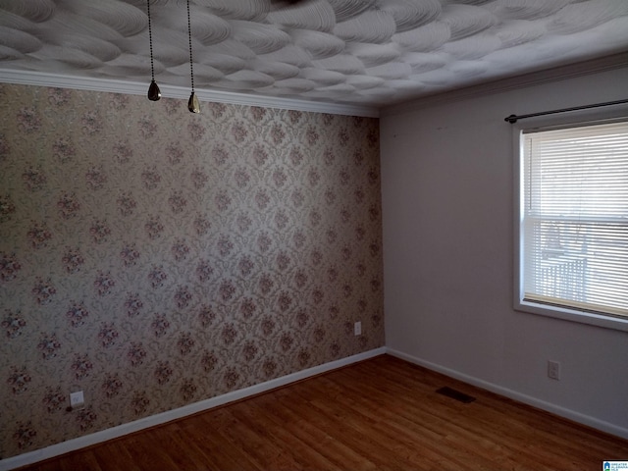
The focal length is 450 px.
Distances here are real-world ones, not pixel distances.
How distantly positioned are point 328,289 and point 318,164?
1.14m

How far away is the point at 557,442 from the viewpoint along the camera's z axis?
9.43ft

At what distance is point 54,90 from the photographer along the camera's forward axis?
109 inches

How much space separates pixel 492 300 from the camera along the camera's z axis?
11.8 feet

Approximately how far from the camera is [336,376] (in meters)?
4.04

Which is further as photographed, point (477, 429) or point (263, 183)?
point (263, 183)

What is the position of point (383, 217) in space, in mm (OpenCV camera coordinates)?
(690, -181, 4508)

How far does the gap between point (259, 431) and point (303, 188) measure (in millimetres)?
1957

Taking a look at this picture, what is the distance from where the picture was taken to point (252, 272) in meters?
3.65

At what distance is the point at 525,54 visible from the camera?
268 cm

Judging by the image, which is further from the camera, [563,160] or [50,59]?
[563,160]

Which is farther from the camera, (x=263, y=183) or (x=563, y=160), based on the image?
(x=263, y=183)

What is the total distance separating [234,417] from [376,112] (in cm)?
298

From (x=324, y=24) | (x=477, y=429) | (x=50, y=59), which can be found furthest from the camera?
(x=477, y=429)

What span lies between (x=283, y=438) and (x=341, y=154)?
2.44 metres

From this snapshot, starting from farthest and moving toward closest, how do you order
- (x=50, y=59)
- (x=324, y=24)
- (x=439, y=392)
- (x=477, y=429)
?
(x=439, y=392)
(x=477, y=429)
(x=50, y=59)
(x=324, y=24)

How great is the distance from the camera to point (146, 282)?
10.3ft

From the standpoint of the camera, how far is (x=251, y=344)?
368cm

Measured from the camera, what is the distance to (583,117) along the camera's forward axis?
293 centimetres

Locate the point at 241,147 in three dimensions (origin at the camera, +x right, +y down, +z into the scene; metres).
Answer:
(-0.57, -0.69, 3.55)

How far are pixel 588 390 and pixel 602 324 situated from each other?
481 mm

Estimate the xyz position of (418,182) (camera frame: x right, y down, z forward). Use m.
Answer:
(0.95, -0.48, 4.09)

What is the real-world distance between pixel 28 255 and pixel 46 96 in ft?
3.20
